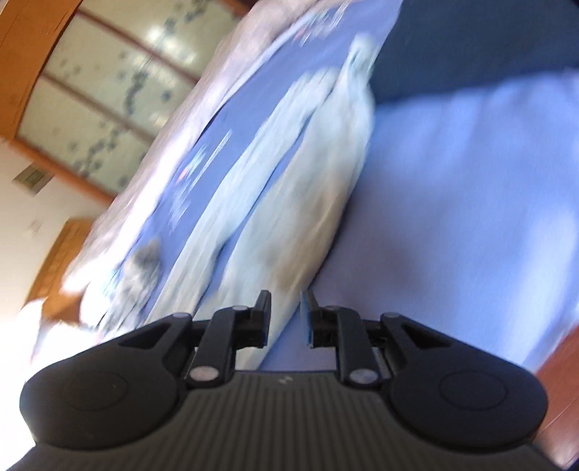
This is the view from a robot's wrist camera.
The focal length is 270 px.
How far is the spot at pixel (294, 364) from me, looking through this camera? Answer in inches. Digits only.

7

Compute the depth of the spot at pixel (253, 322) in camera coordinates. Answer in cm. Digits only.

9

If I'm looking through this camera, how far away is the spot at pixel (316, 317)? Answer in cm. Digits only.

10

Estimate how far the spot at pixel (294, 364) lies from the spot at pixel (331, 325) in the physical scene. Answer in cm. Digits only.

10

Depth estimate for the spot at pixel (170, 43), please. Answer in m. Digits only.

1.56

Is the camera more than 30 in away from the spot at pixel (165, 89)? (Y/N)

Y

